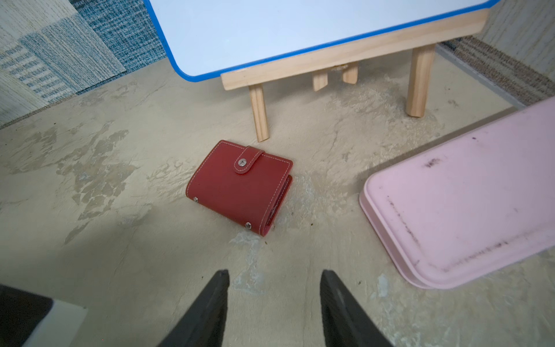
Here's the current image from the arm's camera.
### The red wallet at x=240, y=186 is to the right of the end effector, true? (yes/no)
no

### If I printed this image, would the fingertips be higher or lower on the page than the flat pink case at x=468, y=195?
lower

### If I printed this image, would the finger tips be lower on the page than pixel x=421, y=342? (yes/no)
no

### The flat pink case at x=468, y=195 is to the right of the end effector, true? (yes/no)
yes

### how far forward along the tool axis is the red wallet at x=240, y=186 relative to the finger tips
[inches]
4.7 inches

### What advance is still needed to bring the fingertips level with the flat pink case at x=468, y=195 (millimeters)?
65 millimeters

